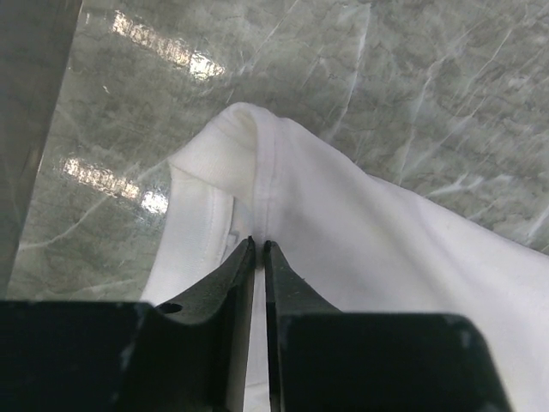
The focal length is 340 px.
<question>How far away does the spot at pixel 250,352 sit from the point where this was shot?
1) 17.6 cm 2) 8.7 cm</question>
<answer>1) 17.6 cm</answer>
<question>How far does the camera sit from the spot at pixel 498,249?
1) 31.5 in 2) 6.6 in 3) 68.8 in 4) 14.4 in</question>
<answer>2) 6.6 in</answer>
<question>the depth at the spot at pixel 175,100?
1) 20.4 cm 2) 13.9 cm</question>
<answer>2) 13.9 cm</answer>
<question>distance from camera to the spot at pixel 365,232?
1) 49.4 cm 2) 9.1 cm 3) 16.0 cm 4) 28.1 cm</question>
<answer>3) 16.0 cm</answer>
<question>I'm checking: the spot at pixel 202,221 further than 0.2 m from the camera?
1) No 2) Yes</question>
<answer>1) No</answer>
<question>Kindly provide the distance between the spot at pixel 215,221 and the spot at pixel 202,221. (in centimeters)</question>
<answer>0.6 cm.</answer>
